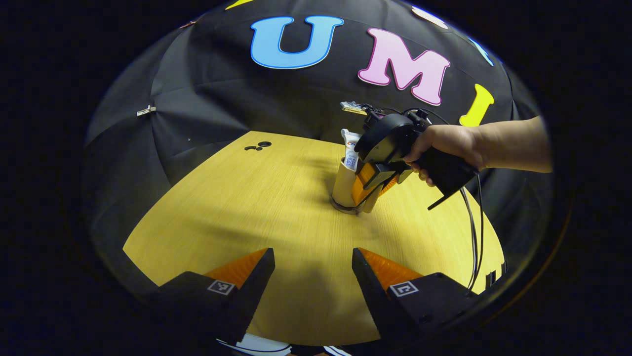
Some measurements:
Determine whether the spot at pixel <388, 165> or the dark round coaster seen at <345, 206> is closer to the camera. The spot at pixel <388, 165>
Is the yellow wooden desktop seen at <247, 207> or the spot at pixel <275, 194> the nearer one? The yellow wooden desktop seen at <247, 207>
Judging by depth only, is the spot at pixel <415, 198> nearer to the viewer than the spot at pixel <358, 212>? No
